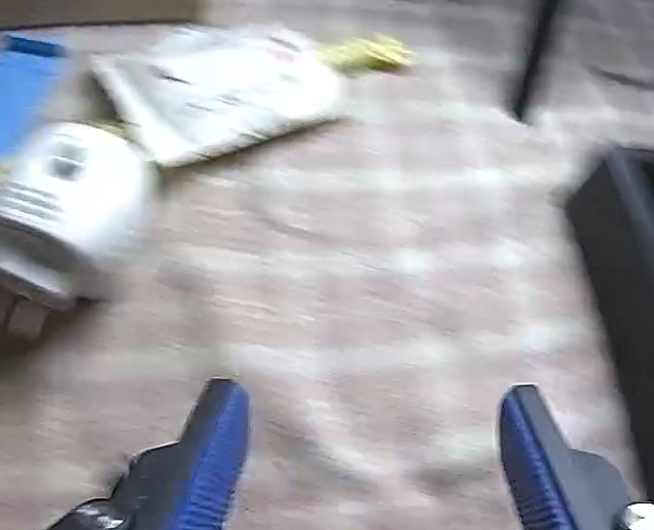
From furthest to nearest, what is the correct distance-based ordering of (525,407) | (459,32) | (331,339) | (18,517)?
(459,32) → (331,339) → (18,517) → (525,407)

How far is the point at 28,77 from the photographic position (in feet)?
0.839

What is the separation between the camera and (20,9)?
26.0cm

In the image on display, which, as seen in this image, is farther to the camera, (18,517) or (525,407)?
(18,517)

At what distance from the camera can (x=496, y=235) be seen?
26.7cm

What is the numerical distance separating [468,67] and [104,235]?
8.29 inches

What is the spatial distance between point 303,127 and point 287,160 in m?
0.019

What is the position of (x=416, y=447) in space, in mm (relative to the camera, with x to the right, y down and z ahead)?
(32, 66, 219)

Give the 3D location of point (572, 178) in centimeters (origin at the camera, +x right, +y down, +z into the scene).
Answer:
(12.1, -4.2, 29.2)

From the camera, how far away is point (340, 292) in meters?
0.241

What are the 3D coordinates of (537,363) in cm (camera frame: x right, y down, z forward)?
(8.4, 4.1, 24.3)

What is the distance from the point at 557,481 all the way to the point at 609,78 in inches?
12.42

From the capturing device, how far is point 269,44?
0.924 feet

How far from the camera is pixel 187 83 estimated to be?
0.846ft

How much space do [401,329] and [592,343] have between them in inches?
3.40

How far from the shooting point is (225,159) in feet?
0.847

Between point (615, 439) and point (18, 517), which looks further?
point (615, 439)

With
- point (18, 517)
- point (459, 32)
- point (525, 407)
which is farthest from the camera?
point (459, 32)

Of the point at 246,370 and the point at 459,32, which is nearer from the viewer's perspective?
the point at 246,370

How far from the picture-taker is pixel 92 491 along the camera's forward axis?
0.191 meters

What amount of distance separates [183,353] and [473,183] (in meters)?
0.148

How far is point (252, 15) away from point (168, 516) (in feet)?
0.898

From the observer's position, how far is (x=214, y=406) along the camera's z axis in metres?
0.110
